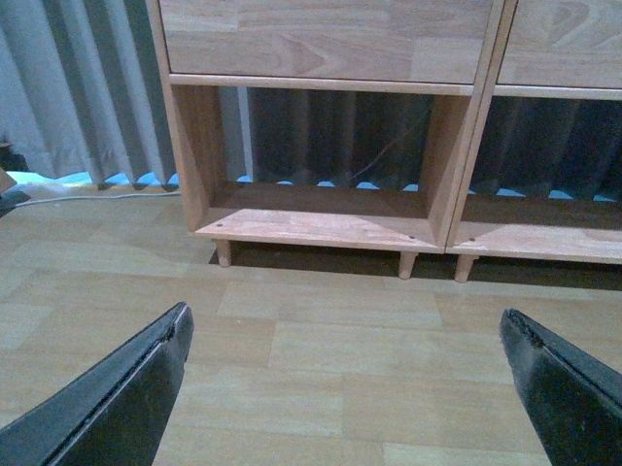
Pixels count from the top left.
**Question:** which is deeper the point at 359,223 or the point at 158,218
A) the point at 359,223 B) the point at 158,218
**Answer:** B

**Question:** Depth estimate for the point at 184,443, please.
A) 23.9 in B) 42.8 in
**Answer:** A

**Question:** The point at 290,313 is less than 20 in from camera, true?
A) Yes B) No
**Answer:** B

